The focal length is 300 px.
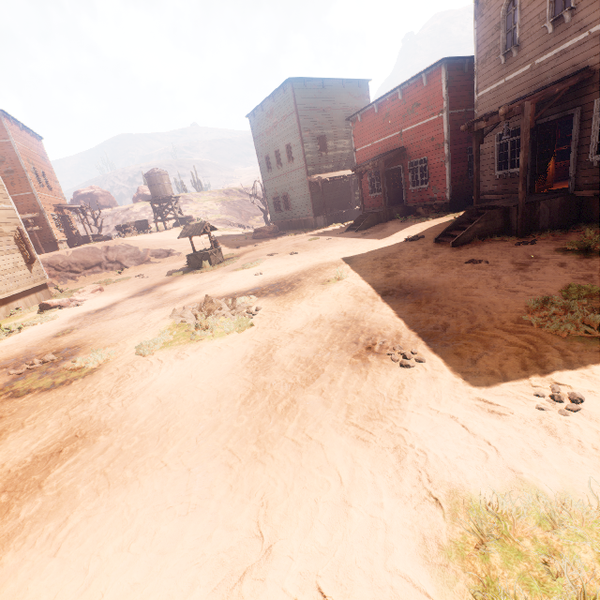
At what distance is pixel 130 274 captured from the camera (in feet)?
66.5

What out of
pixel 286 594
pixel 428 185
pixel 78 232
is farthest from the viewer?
pixel 78 232

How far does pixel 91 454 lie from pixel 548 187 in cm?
1538

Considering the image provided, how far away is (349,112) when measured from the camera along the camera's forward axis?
25.7m

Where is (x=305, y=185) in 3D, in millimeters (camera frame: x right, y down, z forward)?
(432, -9630, 25156)

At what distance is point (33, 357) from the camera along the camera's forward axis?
25.0 feet

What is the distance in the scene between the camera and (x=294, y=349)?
5242mm

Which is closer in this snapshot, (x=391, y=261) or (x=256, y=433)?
(x=256, y=433)

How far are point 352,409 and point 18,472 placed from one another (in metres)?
4.08

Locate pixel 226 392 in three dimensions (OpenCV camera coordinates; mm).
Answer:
(-1077, 1351, 4391)

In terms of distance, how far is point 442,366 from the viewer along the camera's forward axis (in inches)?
156

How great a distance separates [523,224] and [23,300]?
21438 mm

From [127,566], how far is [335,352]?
135 inches

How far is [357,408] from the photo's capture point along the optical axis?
3.53m

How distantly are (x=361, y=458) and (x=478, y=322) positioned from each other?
10.7ft

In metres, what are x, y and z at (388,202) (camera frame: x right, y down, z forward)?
(5.81, -6.36, 19.67)

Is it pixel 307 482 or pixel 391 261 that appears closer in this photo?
pixel 307 482

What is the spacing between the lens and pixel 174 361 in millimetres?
5766

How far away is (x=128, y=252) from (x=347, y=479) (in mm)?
25164

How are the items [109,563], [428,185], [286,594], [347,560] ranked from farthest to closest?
[428,185]
[109,563]
[347,560]
[286,594]

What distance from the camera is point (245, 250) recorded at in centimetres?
2042

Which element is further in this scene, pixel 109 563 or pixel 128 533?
pixel 128 533

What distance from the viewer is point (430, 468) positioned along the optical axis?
103 inches
